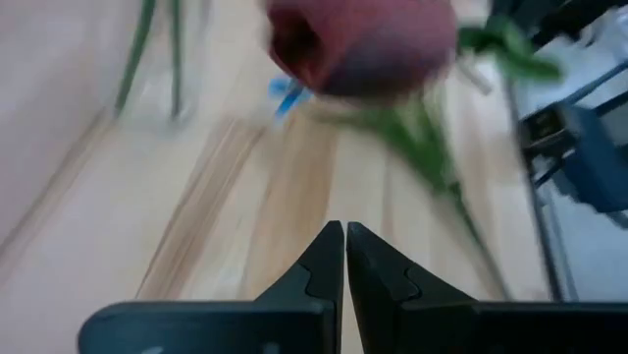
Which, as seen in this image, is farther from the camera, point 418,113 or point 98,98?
point 418,113

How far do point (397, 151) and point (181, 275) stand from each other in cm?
18.7

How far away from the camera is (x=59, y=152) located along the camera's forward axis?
0.507 ft

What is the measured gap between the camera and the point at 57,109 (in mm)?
162

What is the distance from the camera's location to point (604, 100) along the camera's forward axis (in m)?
1.43

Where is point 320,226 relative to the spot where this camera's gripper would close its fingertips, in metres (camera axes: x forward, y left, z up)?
(0.095, 0.008, -0.011)

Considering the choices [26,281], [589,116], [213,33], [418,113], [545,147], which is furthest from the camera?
[589,116]

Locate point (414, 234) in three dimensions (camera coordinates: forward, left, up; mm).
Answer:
(237, -73, -41)

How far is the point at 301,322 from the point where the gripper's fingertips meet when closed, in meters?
0.08

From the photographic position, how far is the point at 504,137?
14.04 inches

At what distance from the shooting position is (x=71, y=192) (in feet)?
0.49

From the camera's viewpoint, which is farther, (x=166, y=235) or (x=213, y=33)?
(x=213, y=33)

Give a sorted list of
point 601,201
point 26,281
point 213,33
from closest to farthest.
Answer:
point 26,281, point 213,33, point 601,201

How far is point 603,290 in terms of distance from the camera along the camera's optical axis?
1612 mm

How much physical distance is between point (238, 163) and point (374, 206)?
0.330 ft

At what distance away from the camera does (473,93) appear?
1.195 feet

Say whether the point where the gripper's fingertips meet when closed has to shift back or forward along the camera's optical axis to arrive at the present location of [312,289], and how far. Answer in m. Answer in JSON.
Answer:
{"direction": "back", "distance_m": 0.048}

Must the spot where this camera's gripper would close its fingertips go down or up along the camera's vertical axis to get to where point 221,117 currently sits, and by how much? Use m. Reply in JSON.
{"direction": "up", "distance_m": 0.059}

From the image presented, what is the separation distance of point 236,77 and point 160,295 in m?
0.15

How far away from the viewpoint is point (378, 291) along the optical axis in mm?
70

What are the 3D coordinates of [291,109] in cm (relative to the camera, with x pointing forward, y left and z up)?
(23.3, 1.8, 5.1)

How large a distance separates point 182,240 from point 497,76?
0.43m

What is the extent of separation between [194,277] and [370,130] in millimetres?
172

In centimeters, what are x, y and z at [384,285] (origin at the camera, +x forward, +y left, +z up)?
(6.5, -1.4, -2.2)

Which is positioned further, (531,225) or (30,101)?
(531,225)

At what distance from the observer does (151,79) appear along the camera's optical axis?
19.2 cm

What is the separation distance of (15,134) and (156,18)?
0.11 m
